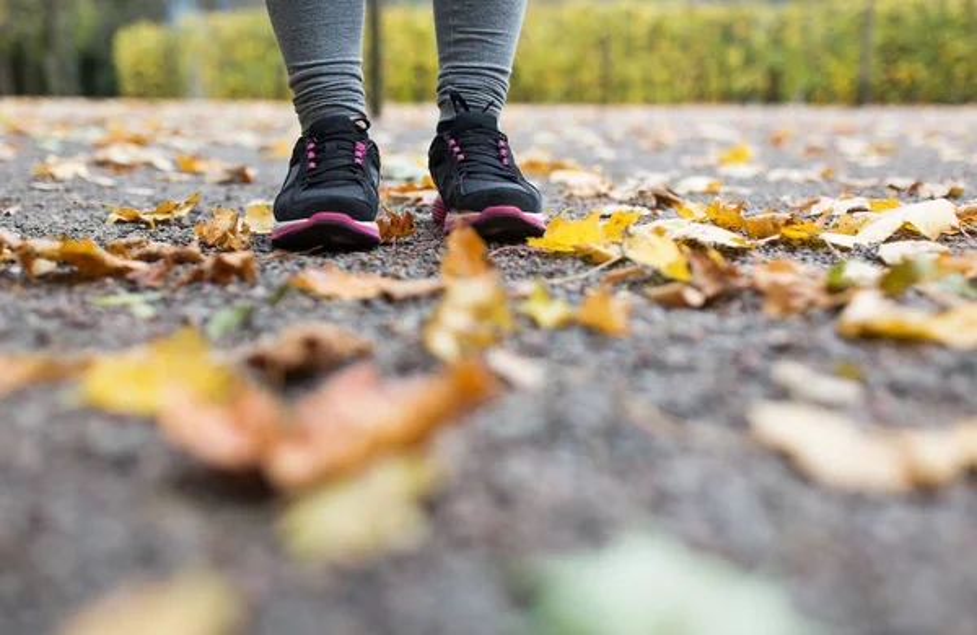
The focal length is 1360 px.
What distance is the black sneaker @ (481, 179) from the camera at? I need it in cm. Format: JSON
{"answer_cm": 103.7}
